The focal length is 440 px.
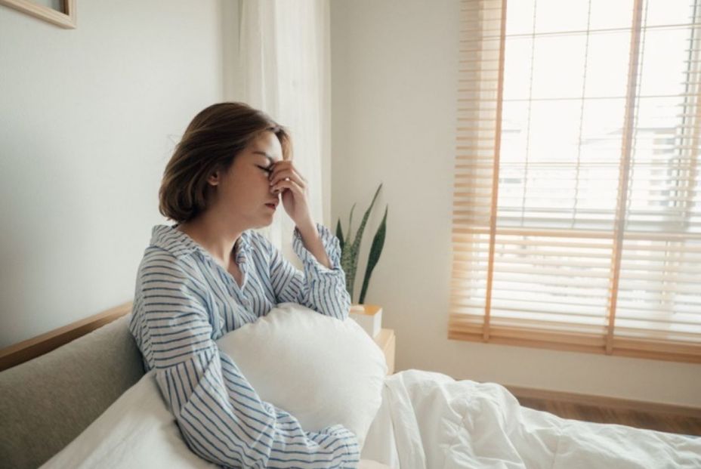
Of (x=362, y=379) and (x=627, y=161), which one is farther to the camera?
(x=627, y=161)

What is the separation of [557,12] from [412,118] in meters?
0.93

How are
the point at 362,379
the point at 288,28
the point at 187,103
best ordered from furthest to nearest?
1. the point at 288,28
2. the point at 187,103
3. the point at 362,379

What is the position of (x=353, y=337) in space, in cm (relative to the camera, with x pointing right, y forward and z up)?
(1, 112, -26)

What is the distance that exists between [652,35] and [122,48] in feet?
8.04

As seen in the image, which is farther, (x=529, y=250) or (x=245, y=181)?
(x=529, y=250)

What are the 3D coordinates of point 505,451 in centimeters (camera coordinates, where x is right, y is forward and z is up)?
(38, 108, -53)

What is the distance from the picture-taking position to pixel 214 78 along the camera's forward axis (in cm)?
169

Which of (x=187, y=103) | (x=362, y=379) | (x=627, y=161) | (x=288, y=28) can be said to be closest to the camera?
(x=362, y=379)

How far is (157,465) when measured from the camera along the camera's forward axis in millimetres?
661

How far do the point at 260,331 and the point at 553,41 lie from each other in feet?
7.53

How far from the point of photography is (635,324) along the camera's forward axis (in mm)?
2422

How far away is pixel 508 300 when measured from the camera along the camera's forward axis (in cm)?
254

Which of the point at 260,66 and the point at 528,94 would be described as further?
the point at 528,94

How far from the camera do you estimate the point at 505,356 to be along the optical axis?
104 inches

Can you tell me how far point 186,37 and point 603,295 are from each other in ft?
7.75

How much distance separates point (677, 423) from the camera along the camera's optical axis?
7.74ft

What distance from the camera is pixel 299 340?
96cm

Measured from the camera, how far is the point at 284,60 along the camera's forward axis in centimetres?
184

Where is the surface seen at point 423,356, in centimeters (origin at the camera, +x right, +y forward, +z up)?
(46, 277, -76)

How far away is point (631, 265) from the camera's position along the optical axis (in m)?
2.37

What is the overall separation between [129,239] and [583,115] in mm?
2277

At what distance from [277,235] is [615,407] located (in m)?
2.15
